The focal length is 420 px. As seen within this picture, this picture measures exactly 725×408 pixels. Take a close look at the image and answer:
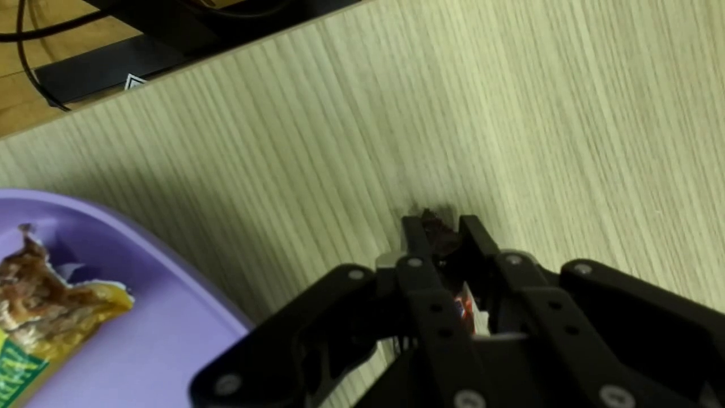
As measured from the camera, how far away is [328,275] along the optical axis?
122 millimetres

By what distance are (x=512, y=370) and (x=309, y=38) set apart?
0.14 m

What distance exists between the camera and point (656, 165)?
0.19 m

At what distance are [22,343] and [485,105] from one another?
20.2cm

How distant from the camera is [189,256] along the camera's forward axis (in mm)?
177

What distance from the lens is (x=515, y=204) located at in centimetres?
18.5

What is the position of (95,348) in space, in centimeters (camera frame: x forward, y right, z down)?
(18.0, -11.7, 6.2)

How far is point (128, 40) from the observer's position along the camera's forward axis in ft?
2.60

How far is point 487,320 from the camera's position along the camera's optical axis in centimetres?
13.3

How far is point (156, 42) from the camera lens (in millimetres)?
796

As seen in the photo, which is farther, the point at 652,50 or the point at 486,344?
the point at 652,50

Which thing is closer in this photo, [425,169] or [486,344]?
[486,344]

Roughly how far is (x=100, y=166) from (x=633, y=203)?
0.23 meters

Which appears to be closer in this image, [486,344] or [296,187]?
[486,344]

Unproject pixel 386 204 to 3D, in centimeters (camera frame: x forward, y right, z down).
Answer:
(18.0, 0.9, 0.0)

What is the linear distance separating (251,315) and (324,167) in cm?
7.3

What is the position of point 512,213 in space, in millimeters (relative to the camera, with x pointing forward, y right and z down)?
(186, 66, 4)

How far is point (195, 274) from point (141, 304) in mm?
35

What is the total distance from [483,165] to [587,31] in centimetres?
7.0

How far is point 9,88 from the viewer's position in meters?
0.81

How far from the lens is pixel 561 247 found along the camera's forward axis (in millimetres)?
190
